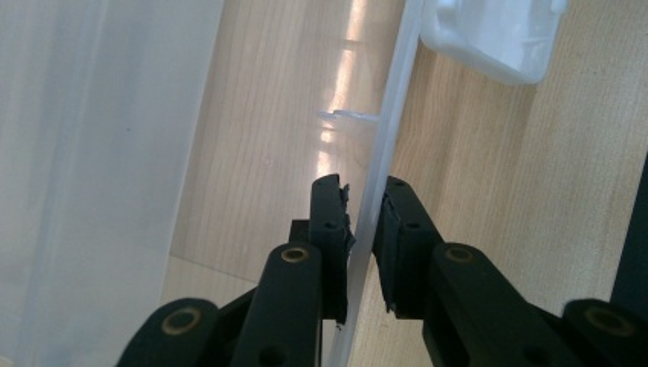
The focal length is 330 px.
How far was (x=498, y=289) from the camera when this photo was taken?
0.198 ft

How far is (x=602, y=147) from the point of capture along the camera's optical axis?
158 millimetres

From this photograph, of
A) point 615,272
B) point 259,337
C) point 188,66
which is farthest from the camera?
point 188,66

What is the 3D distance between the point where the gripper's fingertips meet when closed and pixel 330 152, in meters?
0.079

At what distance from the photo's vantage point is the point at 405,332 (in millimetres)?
180

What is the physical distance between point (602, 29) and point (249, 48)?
182 millimetres

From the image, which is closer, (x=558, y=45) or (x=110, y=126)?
(x=558, y=45)

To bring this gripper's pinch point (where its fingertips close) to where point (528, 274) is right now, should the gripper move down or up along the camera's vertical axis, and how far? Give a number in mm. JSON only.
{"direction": "down", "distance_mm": 38}

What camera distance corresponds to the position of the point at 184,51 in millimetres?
198

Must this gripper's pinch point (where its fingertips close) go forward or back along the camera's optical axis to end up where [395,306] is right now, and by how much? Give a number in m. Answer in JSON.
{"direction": "back", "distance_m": 0.034}

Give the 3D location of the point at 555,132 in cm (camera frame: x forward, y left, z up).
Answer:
(16.2, -11.4, 2.5)

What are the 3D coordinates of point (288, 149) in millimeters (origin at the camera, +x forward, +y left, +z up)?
(194, 21, 20)

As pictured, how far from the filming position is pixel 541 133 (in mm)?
163

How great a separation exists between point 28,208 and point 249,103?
0.171m

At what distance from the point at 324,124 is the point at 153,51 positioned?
114mm

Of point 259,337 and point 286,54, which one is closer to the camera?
point 259,337

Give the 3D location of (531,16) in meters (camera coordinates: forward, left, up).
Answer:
(0.107, -0.067, 0.054)

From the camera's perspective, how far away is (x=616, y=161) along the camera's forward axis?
156 mm

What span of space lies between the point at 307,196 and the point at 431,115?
0.081 m

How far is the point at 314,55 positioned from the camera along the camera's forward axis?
0.189m

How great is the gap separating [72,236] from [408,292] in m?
0.233

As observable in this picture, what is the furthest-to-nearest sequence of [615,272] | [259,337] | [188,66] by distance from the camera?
[188,66] → [615,272] → [259,337]

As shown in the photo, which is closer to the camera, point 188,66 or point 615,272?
point 615,272

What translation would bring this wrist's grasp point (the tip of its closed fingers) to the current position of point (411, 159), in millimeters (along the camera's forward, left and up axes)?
(65, -38, 20)

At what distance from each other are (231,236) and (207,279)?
0.033 m

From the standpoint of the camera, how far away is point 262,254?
0.656 ft

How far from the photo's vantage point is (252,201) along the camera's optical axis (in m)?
0.201
